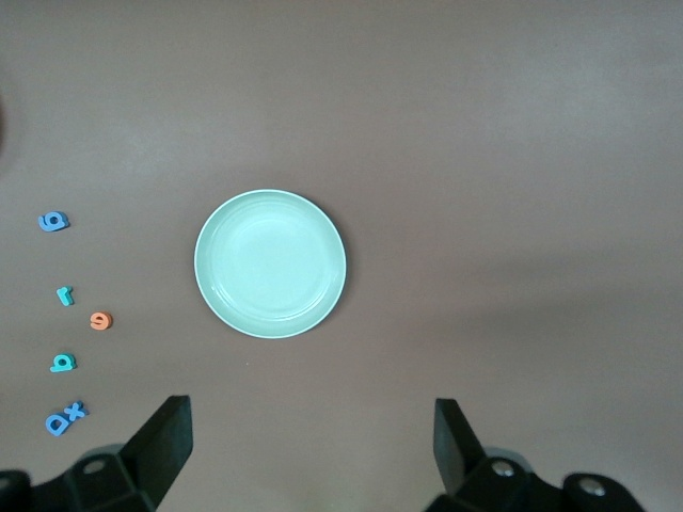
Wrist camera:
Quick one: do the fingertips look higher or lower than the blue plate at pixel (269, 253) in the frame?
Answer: lower
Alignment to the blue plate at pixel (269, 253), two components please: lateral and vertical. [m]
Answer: 0.086 m to the left and 0.020 m up
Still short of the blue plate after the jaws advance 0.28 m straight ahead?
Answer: yes
